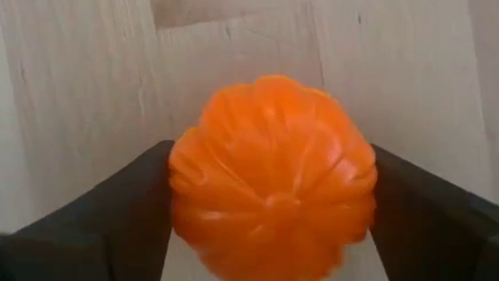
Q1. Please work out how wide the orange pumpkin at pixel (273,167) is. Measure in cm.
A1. 4.3

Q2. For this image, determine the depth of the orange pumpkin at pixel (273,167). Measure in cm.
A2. 7.8

